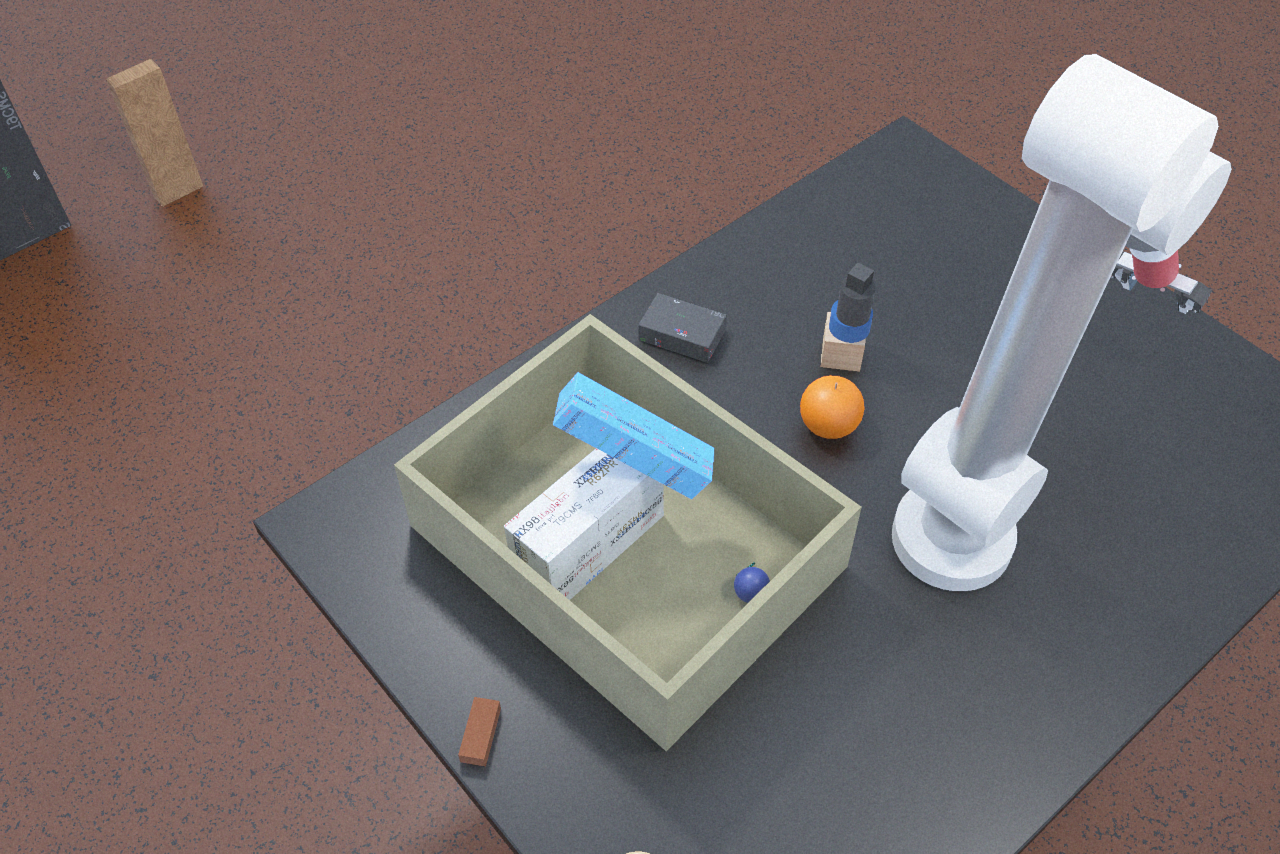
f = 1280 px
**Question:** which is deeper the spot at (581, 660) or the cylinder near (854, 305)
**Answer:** The cylinder near (854, 305).

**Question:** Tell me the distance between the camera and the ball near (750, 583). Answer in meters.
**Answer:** 1.38 m.

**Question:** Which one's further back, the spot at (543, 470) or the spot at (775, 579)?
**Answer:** The spot at (543, 470).

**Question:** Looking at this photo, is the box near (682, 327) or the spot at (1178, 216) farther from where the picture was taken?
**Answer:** The box near (682, 327).

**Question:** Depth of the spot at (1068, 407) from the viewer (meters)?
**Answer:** 1.57 m.

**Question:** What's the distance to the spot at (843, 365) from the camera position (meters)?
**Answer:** 1.60 m.

